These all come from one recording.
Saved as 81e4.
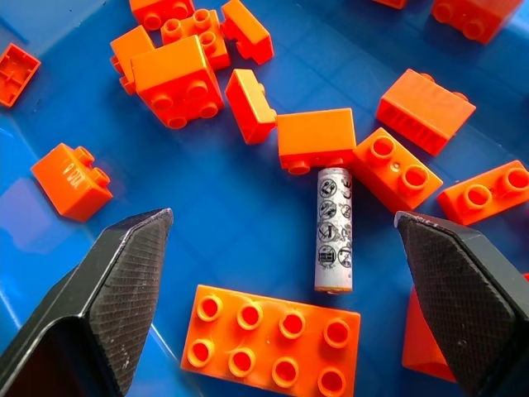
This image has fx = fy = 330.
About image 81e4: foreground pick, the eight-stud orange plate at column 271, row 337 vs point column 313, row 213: eight-stud orange plate at column 271, row 337
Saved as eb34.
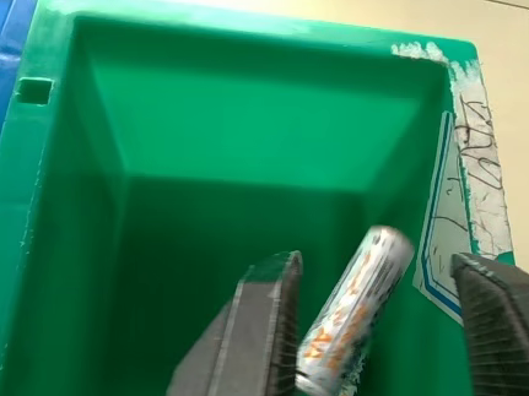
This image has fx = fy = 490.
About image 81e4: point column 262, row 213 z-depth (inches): 5.5
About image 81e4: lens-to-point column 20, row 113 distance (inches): 7.0
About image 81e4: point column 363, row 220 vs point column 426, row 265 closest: point column 426, row 265
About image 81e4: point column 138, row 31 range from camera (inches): 6.4
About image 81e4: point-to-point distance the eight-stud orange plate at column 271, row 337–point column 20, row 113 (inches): 7.0
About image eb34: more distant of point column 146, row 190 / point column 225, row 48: point column 146, row 190
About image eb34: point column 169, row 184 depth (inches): 7.6
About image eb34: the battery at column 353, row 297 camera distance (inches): 5.9
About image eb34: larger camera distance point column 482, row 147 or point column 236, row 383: point column 482, row 147
